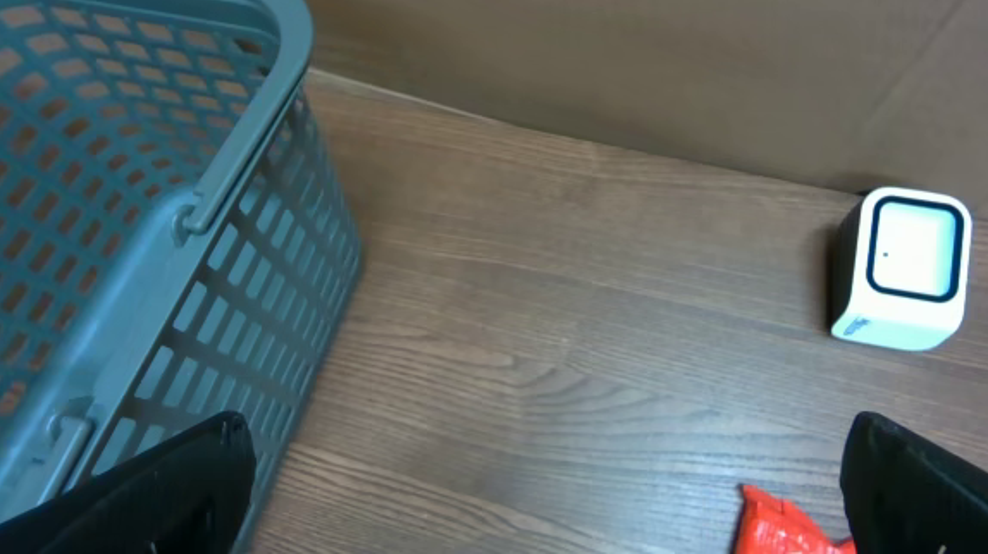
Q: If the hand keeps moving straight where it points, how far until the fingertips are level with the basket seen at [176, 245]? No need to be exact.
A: 0.17 meters
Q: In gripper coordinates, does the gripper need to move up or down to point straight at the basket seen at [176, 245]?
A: down
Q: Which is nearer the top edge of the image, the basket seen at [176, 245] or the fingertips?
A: the basket seen at [176, 245]
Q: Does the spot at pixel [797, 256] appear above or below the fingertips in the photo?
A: above
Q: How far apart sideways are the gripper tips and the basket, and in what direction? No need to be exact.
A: 0.18 meters to the left
